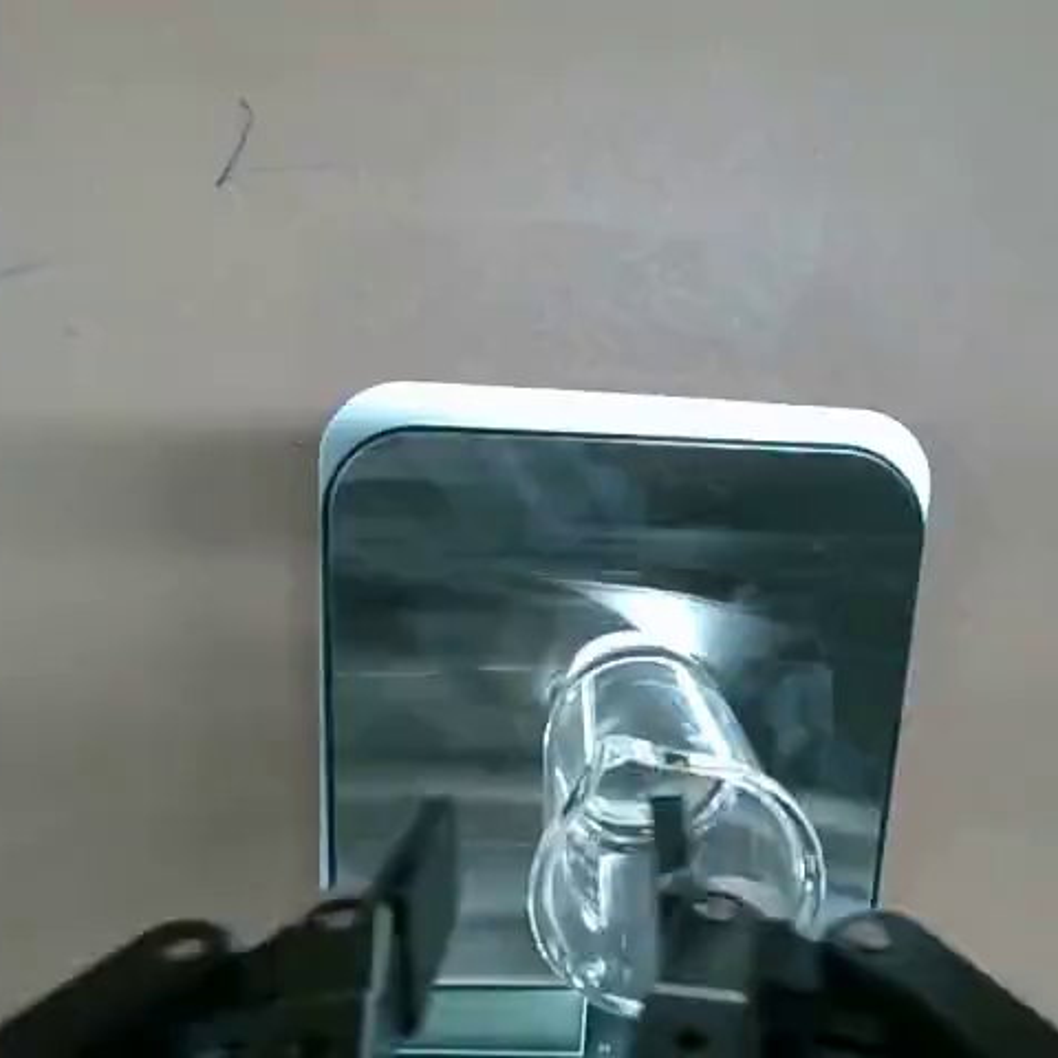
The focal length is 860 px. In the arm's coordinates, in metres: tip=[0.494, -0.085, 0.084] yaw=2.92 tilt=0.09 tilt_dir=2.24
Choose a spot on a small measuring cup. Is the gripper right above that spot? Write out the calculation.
Small measuring cup: pixel (607, 867)
Going straight down, the gripper lands at: (557, 822)
Error right in the image: about 0.008 m
Error up in the image: about -0.004 m
Image right, in the arm's axes = (cos(yaw), sin(yaw)) = (cos(2.92), sin(2.92)) = (-0.976, 0.220)
Image up, in the arm's axes = (-sin(yaw), cos(yaw)) = (-0.220, -0.976)
Move = error right * image right + error up * image up = 0.008 * (-0.976, 0.220) + (-0.004) * (-0.220, -0.976) = (-0.007, 0.006) m
Target = tip + move = (0.494, -0.085) + (-0.007, 0.006) = (0.487, -0.079) m
Length of the move = sqrt((-0.007)^2 + 0.006^2) = 0.009 m
Lined up (within 0.02 m)? 0.009 < 0.02, so yes
